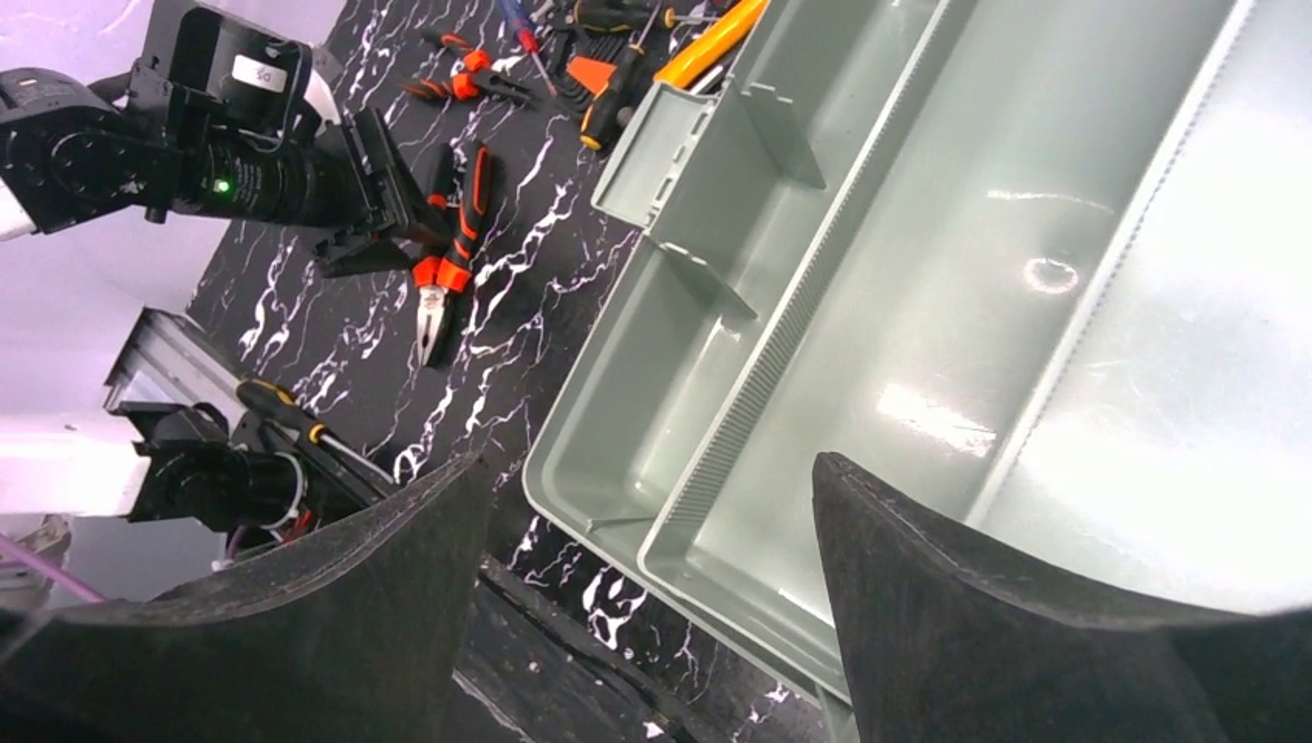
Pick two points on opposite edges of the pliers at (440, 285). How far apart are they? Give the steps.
True size ≈ 20.2 cm
Edge pixels: (423, 366), (471, 142)
Size in pixels = √((471 - 423)² + (366 - 142)²) = 229 px
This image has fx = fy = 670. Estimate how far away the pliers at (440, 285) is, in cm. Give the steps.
Distance = focal length · true size / size in pixels = 670 · 20.2 / 229 = 59.1 cm
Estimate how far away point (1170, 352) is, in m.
0.256
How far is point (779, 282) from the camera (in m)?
0.448
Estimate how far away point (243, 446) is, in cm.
62.0
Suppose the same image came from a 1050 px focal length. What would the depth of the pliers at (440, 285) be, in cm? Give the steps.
Distance = focal length · true size / size in pixels = 1050 · 20.2 / 229 = 92.6 cm
